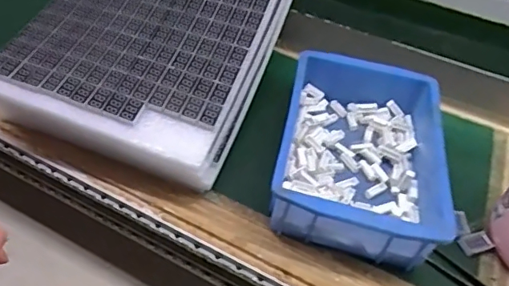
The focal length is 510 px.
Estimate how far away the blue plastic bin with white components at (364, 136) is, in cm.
46.0
